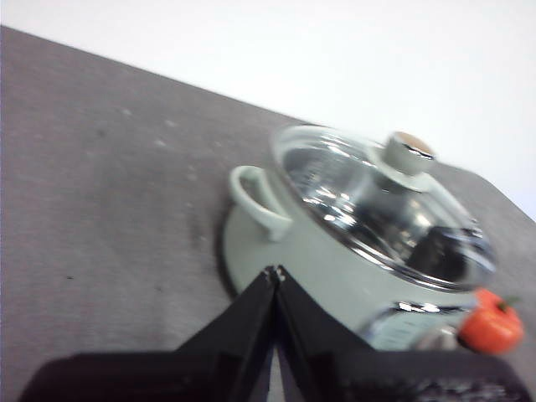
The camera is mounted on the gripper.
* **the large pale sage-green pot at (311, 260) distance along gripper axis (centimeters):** 14
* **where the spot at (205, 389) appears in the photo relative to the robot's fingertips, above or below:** below
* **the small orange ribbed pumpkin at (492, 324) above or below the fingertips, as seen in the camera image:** below
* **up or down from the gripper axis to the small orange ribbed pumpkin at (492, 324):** down
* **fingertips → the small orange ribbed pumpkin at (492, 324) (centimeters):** 42
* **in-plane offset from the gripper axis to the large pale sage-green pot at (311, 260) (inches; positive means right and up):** 1, -3
